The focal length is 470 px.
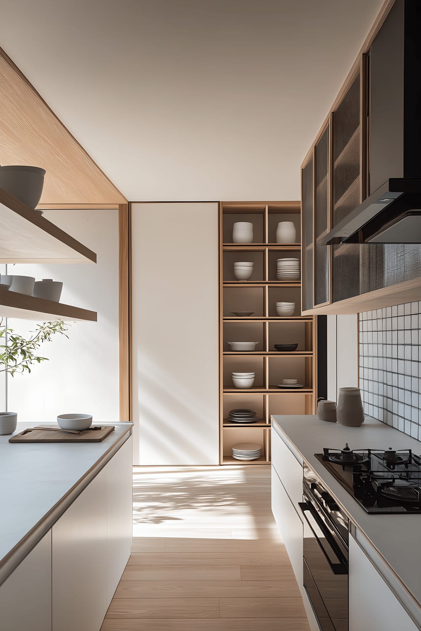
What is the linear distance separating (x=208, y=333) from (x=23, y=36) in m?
2.99

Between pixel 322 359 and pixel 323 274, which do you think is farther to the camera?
pixel 322 359

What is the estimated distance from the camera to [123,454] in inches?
95.7

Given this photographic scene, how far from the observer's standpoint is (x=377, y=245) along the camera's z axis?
188 centimetres

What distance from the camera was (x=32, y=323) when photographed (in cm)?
461

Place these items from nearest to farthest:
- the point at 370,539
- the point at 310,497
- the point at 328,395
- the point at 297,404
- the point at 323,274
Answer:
the point at 370,539 → the point at 310,497 → the point at 323,274 → the point at 328,395 → the point at 297,404

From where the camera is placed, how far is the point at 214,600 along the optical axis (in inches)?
90.9

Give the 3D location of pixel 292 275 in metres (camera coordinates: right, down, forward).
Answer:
(0.80, -0.39, 4.60)

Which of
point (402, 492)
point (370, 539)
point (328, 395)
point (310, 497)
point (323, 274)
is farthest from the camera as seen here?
point (328, 395)

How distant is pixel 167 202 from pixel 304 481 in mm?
3223

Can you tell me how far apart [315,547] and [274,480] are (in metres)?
1.34

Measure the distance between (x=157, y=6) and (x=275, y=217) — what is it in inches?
132

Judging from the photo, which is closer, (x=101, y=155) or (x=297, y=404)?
(x=101, y=155)

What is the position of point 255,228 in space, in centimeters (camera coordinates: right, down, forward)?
(48, -93, 504)

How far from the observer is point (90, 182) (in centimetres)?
392

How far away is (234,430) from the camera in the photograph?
4.84m

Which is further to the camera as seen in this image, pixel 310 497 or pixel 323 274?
pixel 323 274

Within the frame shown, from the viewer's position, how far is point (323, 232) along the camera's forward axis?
2.67 m

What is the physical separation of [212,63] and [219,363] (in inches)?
112

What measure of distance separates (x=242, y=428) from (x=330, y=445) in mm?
2663

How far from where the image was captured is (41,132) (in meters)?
2.88

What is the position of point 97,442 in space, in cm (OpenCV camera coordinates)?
(-53, 60, 222)

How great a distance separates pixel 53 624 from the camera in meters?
1.35
